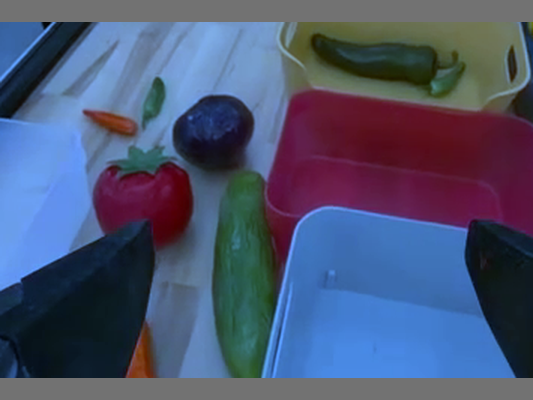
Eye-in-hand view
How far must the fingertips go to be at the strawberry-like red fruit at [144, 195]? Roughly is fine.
Close to 22 centimetres.
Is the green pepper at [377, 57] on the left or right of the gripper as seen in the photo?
Right, no doubt.
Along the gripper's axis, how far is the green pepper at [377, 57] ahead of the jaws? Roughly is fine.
Roughly 39 centimetres ahead of the tips.
